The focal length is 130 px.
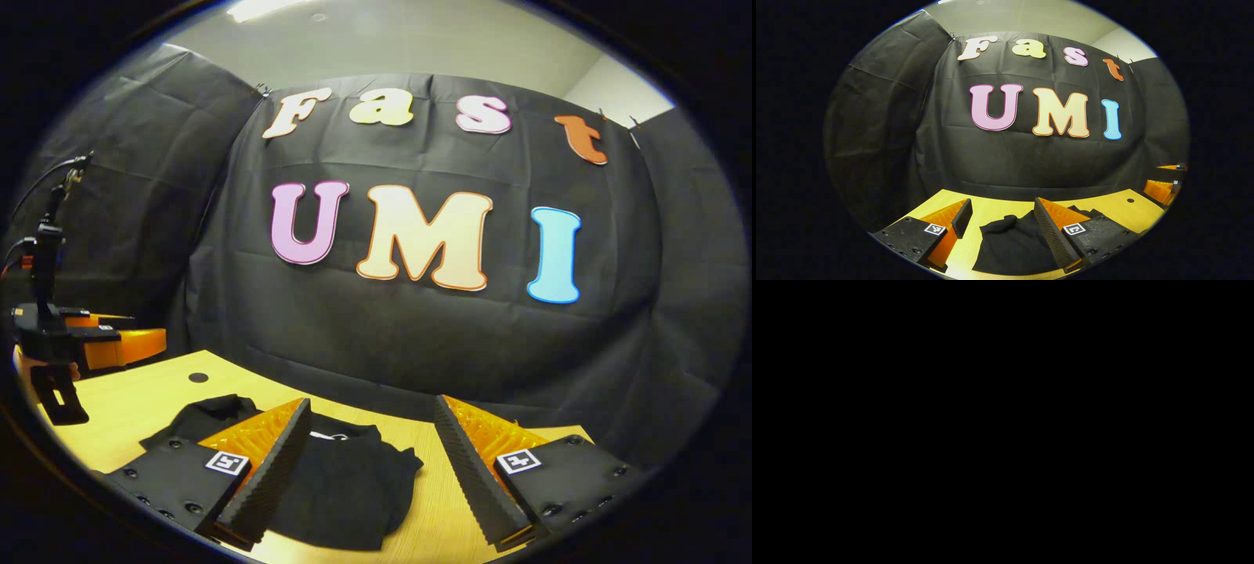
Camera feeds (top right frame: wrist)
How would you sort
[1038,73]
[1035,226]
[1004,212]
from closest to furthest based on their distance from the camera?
[1035,226] < [1004,212] < [1038,73]

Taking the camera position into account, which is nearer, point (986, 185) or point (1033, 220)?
point (1033, 220)

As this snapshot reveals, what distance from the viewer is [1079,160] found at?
58.7 centimetres

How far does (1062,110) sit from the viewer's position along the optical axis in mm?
593

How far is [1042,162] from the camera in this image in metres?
0.601

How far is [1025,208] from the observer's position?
1.298 ft

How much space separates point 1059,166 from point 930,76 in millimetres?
1054

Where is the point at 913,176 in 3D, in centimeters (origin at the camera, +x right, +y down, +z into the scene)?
(-56.2, 24.6, 57.2)

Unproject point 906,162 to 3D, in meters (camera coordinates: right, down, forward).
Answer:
(-0.570, 0.136, 0.544)

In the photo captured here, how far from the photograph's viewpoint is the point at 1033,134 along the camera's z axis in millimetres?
601

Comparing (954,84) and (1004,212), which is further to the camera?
(954,84)

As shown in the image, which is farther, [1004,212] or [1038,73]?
[1038,73]

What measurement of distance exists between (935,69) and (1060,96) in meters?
0.883

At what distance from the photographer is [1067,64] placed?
572 millimetres

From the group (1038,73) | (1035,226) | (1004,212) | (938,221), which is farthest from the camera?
(1038,73)

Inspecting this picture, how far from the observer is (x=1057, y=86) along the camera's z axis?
0.590 metres

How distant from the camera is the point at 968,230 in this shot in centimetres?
25.2

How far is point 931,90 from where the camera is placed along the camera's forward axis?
648 mm

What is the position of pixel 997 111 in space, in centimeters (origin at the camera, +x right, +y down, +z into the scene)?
(-3.6, -17.3, 62.4)

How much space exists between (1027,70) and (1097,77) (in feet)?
1.655

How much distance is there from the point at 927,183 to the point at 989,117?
1.972ft

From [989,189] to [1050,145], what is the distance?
0.429 meters

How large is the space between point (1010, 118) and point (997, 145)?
6.54 inches
